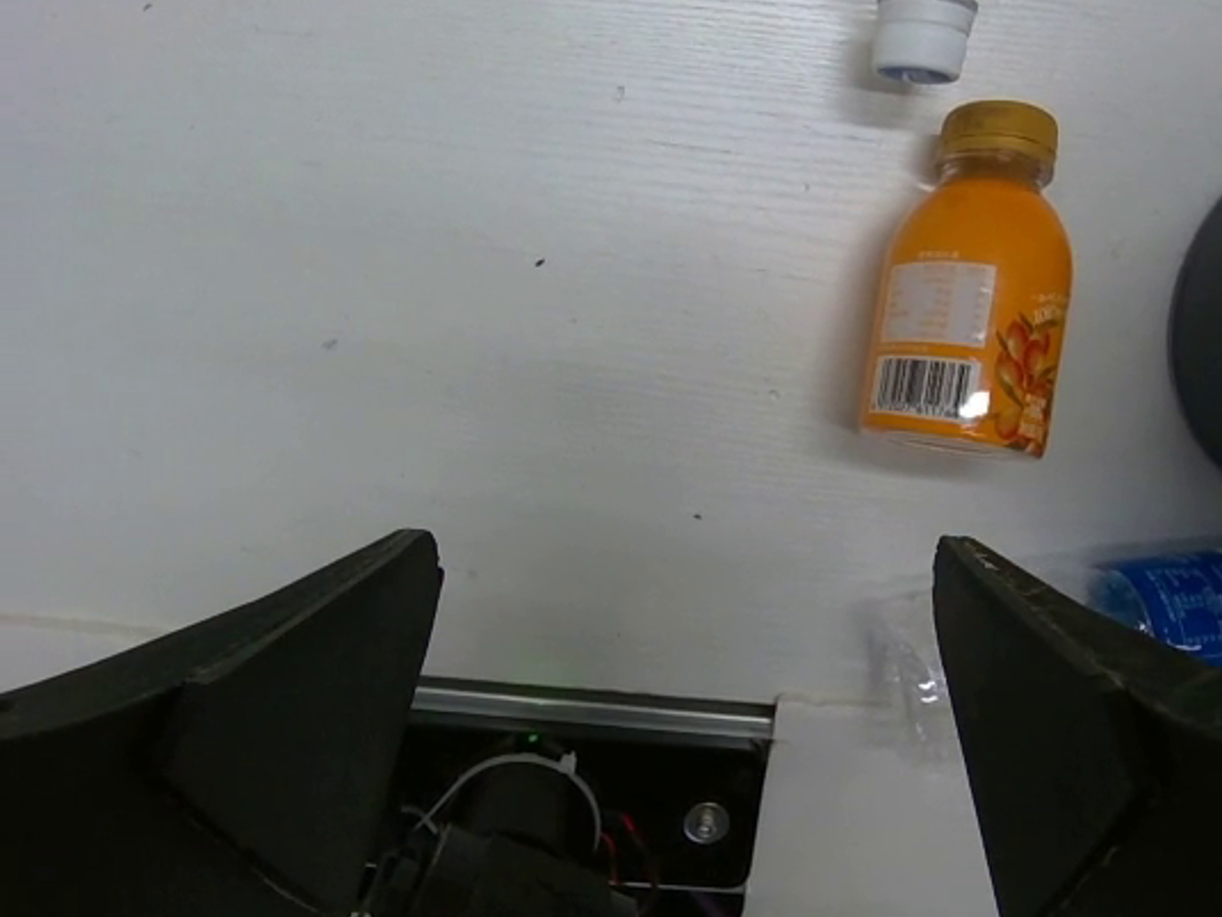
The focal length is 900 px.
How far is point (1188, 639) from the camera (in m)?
0.32
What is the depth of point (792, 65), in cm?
32.2
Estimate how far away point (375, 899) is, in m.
0.26
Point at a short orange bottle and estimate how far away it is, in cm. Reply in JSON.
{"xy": [981, 263], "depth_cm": 28.0}
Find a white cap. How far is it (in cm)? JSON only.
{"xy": [919, 46], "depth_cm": 28.1}
